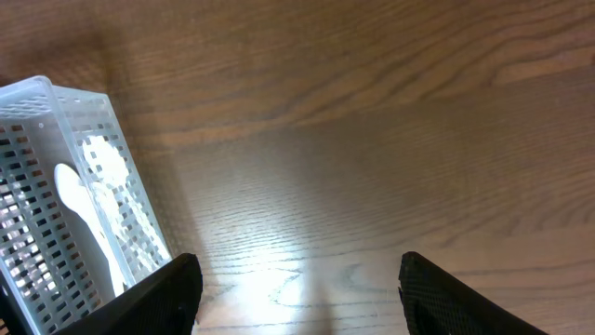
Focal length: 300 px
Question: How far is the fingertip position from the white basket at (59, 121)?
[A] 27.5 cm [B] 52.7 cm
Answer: A

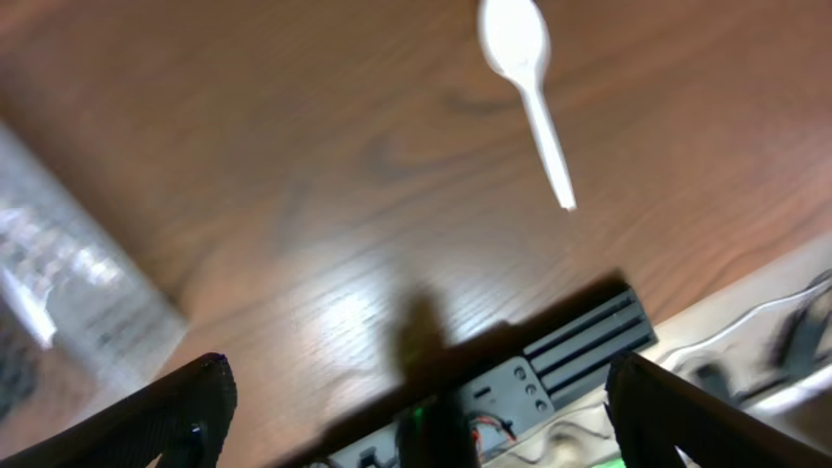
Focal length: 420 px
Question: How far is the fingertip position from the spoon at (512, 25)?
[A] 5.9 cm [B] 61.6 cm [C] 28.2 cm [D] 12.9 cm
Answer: C

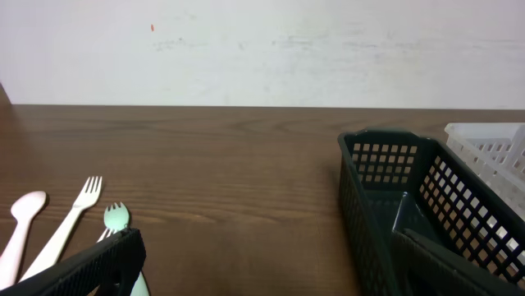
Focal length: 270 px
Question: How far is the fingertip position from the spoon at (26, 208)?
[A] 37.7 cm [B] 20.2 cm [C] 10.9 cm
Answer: A

